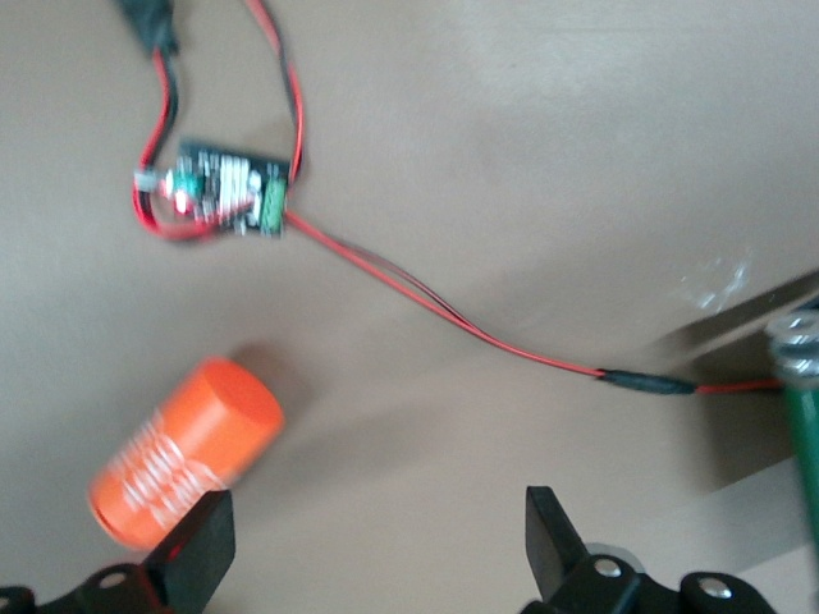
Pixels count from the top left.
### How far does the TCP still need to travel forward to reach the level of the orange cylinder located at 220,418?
Approx. 0.050 metres.

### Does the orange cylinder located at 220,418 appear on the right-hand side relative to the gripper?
Nope.

